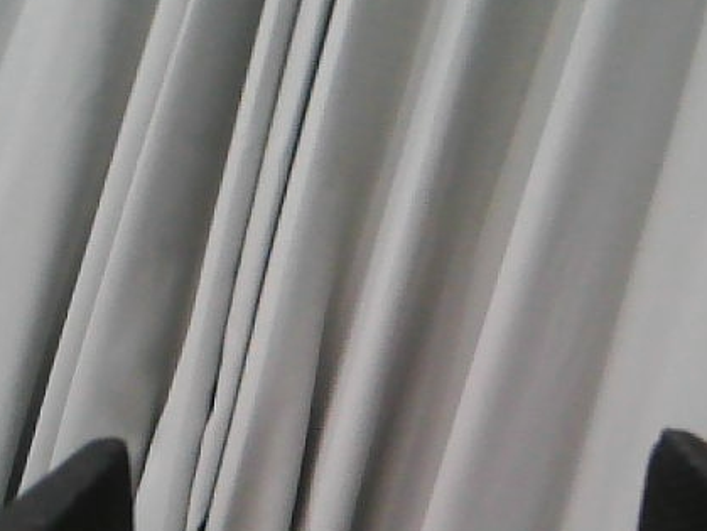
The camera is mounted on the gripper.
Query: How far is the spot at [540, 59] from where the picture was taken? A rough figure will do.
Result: Approximately 69cm
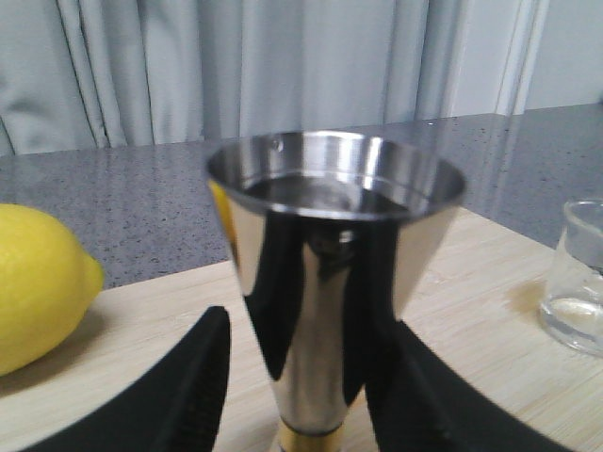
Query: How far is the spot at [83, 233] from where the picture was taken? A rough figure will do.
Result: Approximately 34cm
